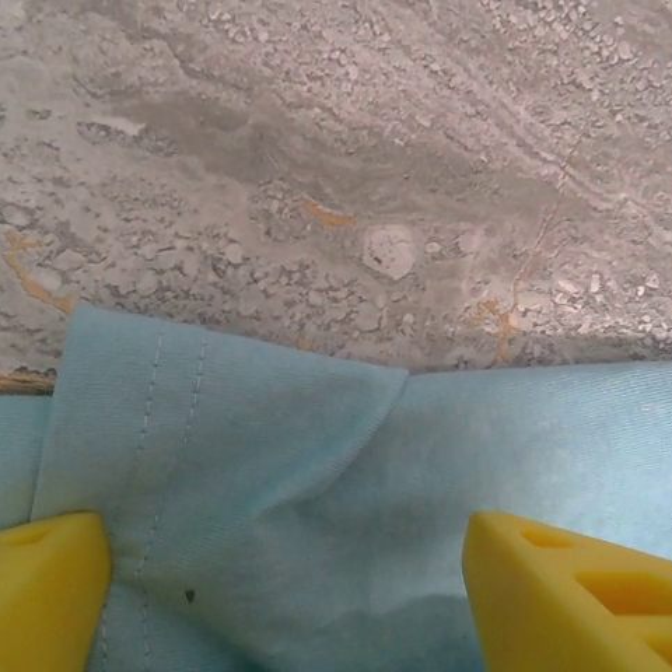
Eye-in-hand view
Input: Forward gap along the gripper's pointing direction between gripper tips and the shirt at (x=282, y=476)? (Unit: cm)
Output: 0.7cm.
